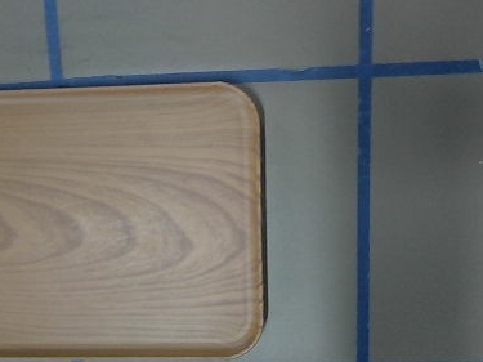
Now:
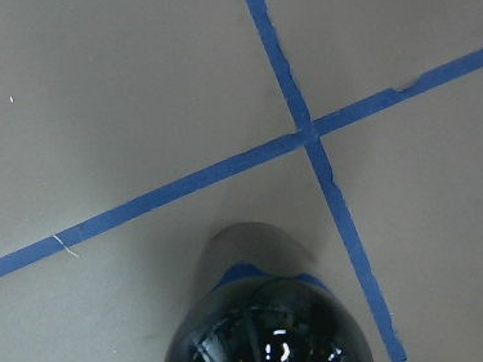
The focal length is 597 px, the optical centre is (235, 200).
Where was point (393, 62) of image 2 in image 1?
out of view
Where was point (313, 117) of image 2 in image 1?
out of view
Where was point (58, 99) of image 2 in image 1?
out of view
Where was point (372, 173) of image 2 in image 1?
out of view
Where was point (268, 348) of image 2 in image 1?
out of view
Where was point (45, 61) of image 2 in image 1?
out of view
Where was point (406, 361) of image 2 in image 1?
out of view
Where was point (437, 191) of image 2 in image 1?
out of view
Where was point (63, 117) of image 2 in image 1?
out of view
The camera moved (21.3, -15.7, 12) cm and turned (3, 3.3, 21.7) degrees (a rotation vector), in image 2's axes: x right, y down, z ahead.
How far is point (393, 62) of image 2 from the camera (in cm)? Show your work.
Match in image 1: out of view, so can't triangulate
Depth by eye: about 33.4 cm
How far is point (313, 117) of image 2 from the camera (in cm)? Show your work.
Match in image 1: out of view, so can't triangulate
Depth by eye: about 33.7 cm
